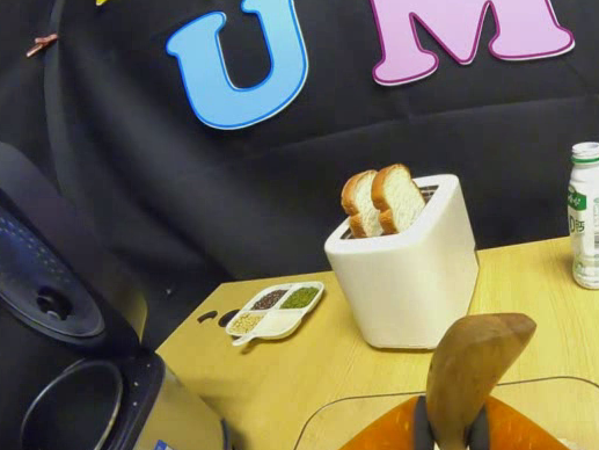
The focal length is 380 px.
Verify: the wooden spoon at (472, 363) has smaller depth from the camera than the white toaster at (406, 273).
Yes.

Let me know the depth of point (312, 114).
Roughly 66.1 cm.

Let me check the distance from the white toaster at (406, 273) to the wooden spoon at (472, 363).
Roughly 28.1 cm.

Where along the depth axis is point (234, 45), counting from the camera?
Roughly 66.4 cm.

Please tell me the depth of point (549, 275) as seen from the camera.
Roughly 42.1 cm.

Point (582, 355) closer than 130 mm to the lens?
No.

